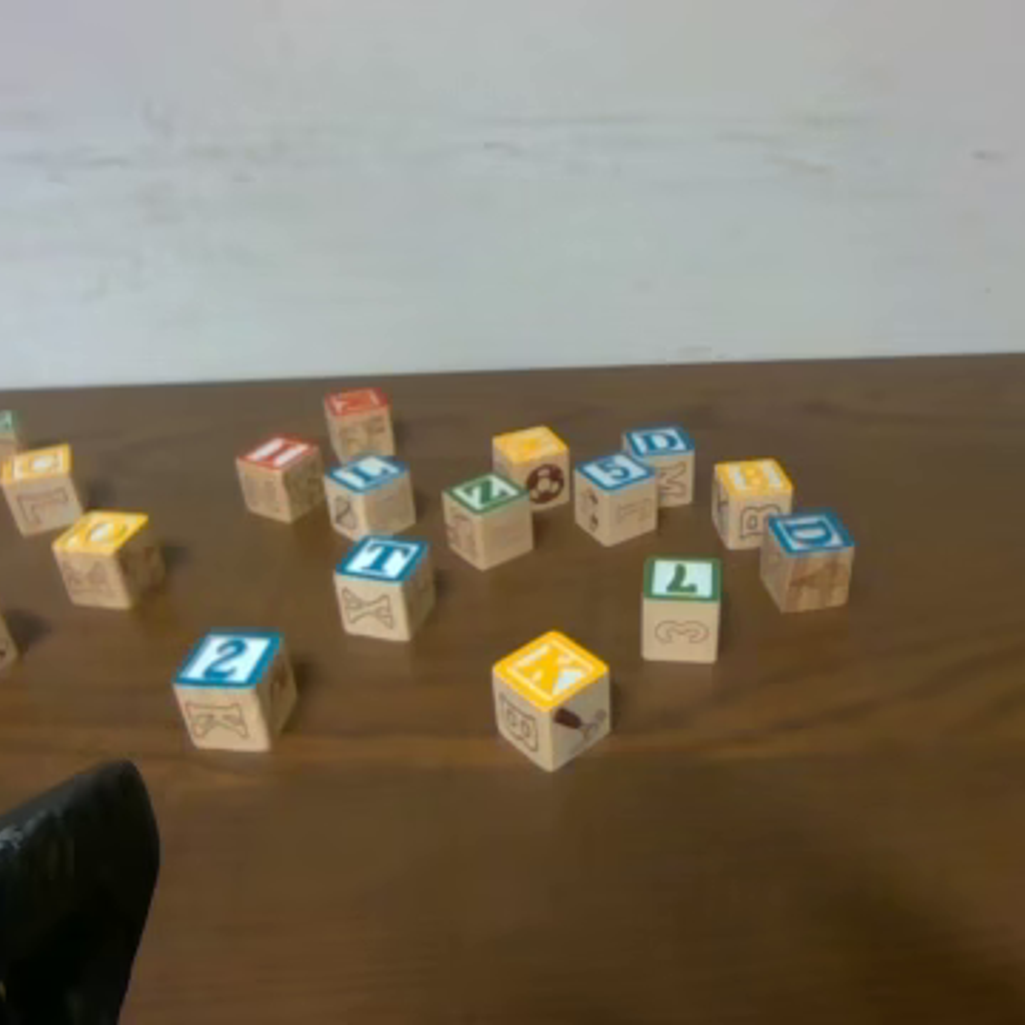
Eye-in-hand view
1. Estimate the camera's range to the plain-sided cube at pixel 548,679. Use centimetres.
31.3 cm
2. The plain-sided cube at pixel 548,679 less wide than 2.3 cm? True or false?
false
